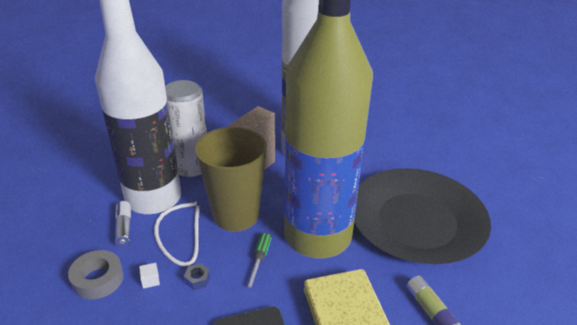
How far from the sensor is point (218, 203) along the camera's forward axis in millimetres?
631

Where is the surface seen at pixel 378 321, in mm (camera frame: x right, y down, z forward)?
(93, 165, 530)

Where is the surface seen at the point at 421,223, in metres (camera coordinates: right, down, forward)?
(0.176, 0.080, 0.674)

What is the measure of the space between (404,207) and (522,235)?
0.156m

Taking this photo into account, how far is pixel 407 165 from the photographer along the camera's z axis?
0.779m

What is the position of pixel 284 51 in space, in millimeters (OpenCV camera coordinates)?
(-5, -149, 690)

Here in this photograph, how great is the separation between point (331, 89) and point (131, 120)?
0.815ft

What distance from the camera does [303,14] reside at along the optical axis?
636mm

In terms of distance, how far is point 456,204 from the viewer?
697 mm

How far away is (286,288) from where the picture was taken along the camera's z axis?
593mm

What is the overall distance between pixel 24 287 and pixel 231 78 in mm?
530

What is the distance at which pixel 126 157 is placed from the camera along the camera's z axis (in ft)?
2.071

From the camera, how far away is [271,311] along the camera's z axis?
55.7 cm

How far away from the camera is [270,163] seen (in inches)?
30.33

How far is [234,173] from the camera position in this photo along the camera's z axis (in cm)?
59.0

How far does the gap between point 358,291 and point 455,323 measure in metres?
0.106
